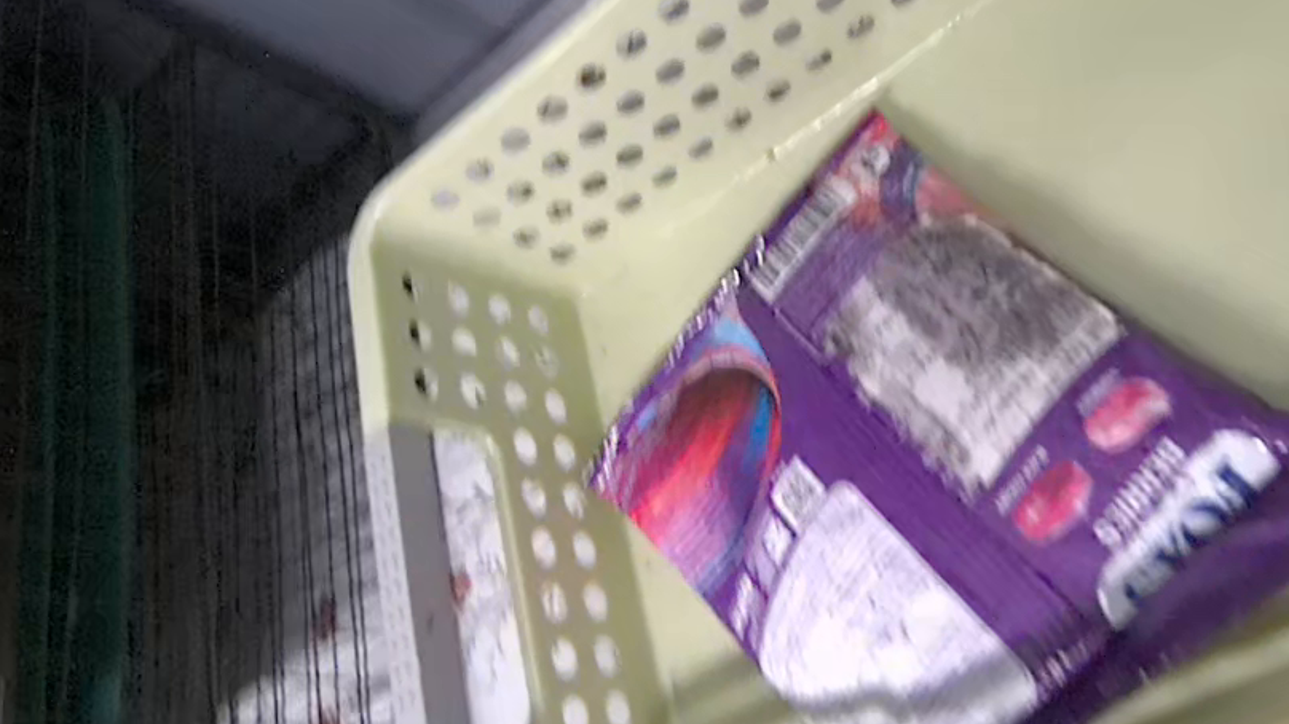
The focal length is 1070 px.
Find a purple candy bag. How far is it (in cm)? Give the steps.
Location: (965, 506)
Endpoints: (769, 229), (1125, 695)
Span in pixels = √((1125 - 769)² + (695 - 229)²) = 586 px
Real span ≈ 14.5 cm
Distance = focal length · real span / span in pixels = 1070 · 14.5 / 586 = 26.5 cm
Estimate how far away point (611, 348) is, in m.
0.341
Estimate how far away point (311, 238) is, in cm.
46.2
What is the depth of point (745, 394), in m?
0.283
